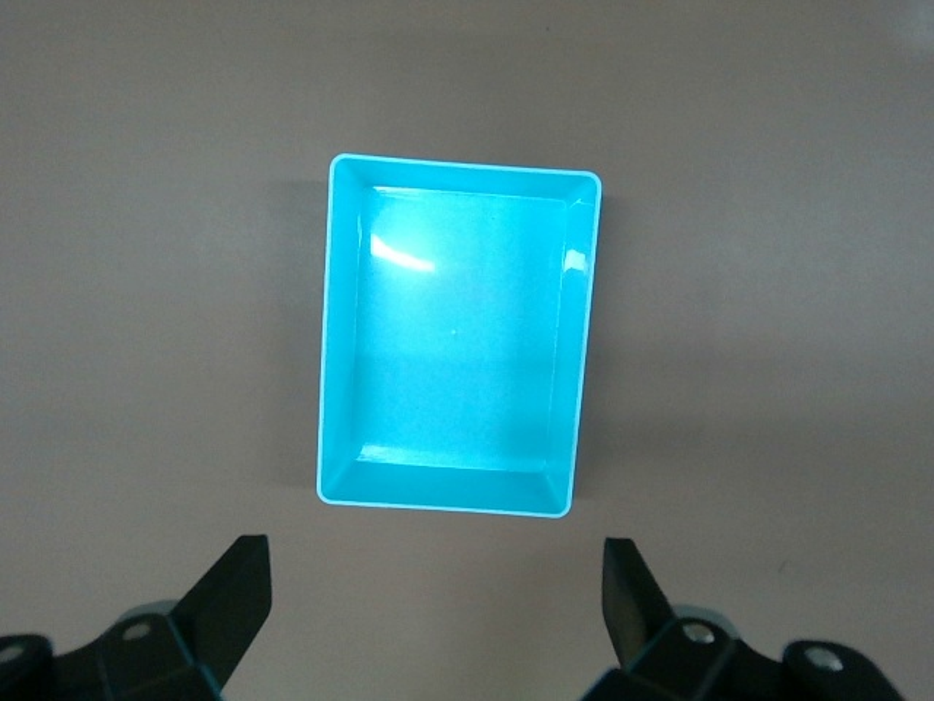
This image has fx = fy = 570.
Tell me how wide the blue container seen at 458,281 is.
~24.5 centimetres

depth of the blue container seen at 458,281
~60.9 centimetres

